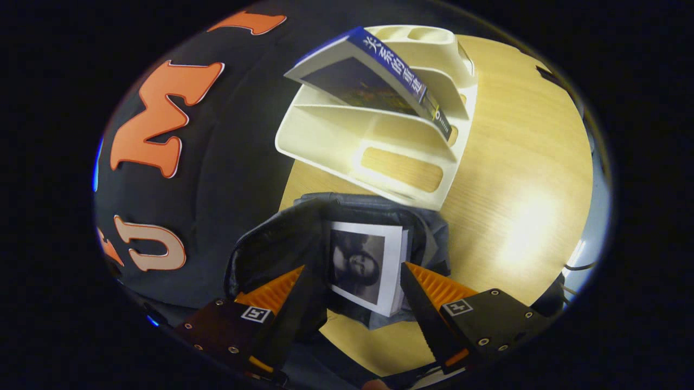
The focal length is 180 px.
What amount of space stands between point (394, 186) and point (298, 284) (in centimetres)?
24.2

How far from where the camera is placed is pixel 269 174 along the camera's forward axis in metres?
0.521

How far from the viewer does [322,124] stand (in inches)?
11.43

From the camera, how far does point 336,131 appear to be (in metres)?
0.315

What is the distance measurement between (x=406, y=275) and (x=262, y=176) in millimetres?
519

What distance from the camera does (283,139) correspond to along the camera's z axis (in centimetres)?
26.0

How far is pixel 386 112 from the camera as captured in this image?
0.524ft

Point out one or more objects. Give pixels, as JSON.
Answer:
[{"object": "bag", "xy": [282, 249]}]

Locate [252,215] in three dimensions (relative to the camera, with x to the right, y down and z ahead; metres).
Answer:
(-0.329, 0.062, 0.535)

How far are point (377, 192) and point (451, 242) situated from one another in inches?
6.35

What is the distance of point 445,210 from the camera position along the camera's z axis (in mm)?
230

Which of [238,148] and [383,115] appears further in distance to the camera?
[238,148]

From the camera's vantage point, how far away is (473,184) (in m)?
0.205

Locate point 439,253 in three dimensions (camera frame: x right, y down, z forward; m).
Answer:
(0.126, 0.084, 0.204)

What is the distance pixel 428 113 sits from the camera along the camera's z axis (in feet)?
0.568

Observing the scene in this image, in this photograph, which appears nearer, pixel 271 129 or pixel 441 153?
pixel 441 153

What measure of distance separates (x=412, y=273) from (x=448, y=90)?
0.811ft
